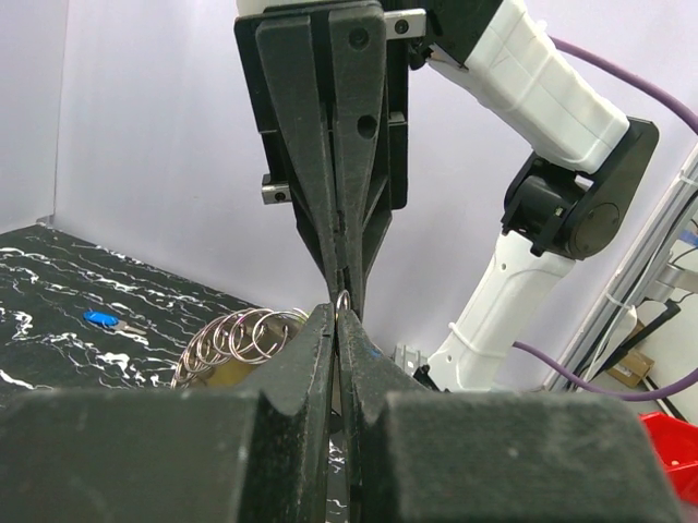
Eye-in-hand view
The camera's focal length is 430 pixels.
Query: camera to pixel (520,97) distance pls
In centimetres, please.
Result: 31.6 centimetres
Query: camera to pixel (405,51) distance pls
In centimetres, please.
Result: 19.7 centimetres
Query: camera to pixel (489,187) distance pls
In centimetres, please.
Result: 70.1 centimetres
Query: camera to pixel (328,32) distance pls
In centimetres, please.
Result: 16.2 centimetres
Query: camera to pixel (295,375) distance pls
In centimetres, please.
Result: 8.6 centimetres
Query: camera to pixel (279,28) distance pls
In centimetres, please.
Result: 15.8 centimetres
